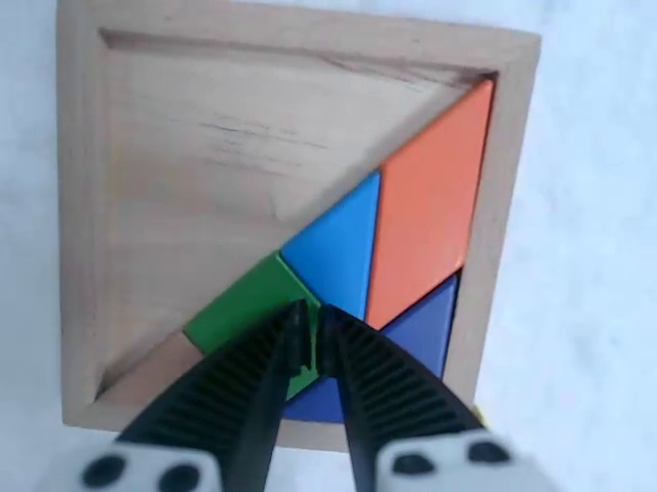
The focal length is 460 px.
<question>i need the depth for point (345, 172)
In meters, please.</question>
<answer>0.127 m</answer>
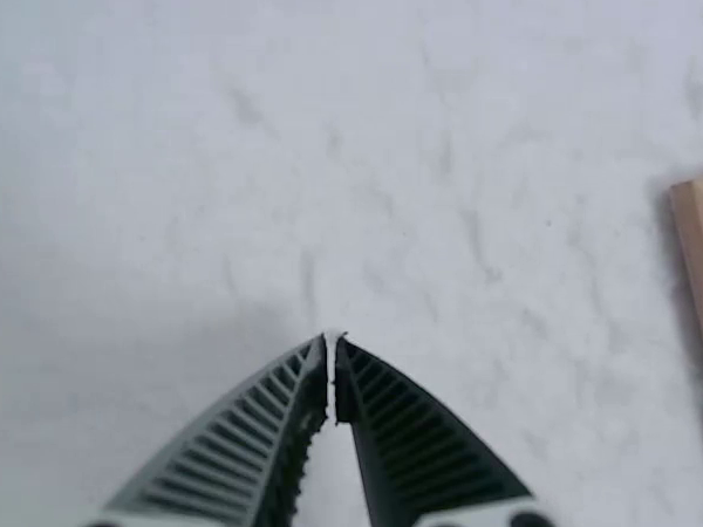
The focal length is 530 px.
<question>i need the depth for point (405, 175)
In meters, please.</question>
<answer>0.136 m</answer>
